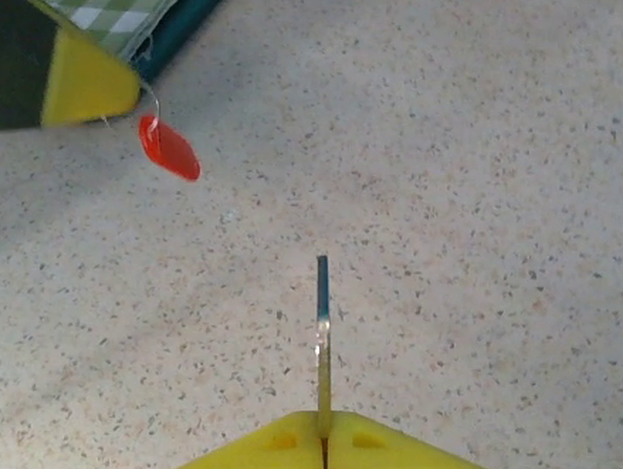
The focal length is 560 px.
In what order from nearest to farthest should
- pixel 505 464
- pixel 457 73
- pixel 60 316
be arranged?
pixel 505 464 < pixel 60 316 < pixel 457 73

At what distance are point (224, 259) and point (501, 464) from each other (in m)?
0.169

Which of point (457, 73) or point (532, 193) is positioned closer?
point (532, 193)

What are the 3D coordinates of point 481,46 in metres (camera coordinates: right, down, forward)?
(0.107, -0.118, 0.347)

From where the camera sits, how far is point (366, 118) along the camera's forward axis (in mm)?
337

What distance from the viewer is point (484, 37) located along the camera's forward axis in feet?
1.150

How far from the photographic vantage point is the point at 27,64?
185mm

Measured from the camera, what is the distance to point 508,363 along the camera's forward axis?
24.2 centimetres

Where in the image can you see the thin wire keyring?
[152,103]

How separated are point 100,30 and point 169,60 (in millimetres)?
75

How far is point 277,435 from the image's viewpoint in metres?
0.082

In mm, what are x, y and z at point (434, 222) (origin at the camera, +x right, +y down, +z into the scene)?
(64, -6, 288)

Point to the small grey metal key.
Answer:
(322, 316)

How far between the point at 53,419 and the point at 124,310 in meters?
0.063

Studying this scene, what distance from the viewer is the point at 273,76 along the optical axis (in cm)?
37.7

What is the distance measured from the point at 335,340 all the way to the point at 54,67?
0.541 feet

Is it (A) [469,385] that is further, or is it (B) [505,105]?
(B) [505,105]

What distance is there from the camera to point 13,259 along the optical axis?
0.340 m

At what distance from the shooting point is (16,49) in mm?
183
